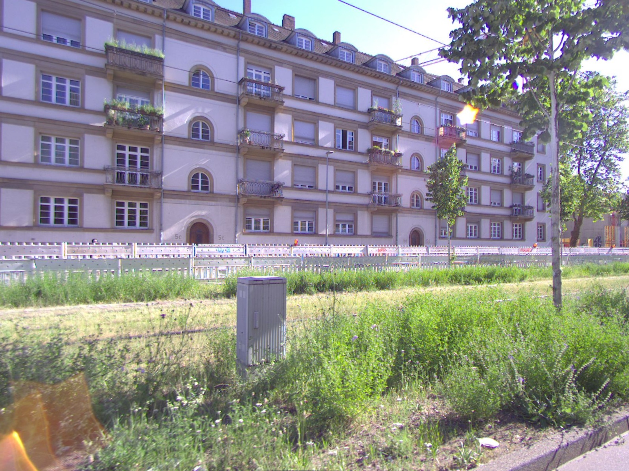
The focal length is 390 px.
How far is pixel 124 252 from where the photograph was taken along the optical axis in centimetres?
1390

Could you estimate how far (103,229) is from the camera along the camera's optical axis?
21.5m

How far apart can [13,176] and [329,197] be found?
19278 millimetres

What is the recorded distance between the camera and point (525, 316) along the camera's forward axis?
15.4 ft

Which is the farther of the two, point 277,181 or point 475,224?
point 475,224

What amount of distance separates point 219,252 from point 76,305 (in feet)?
23.7

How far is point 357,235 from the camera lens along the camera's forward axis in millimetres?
30744

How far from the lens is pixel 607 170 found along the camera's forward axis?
5028 cm

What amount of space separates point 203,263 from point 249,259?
171 centimetres

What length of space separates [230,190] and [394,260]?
40.7ft

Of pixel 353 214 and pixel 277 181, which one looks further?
pixel 353 214

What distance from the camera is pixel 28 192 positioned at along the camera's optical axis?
19715 millimetres

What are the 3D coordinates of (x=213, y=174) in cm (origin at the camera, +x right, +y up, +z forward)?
(-652, 380, 2476)

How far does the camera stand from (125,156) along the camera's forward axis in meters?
22.3

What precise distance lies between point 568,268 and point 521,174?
23.8m

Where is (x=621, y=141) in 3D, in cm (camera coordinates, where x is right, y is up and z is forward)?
(3494, 1024, 4503)

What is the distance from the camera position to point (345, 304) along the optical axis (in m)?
9.19

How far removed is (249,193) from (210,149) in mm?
3652

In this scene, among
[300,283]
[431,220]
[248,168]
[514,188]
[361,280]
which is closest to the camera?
[300,283]

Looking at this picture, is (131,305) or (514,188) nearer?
(131,305)

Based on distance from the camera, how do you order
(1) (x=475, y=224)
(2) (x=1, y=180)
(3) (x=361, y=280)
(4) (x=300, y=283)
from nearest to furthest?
1. (4) (x=300, y=283)
2. (3) (x=361, y=280)
3. (2) (x=1, y=180)
4. (1) (x=475, y=224)

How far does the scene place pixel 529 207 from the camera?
42.9 meters

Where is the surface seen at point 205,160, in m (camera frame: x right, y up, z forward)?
(-6.94, 4.59, 24.50)
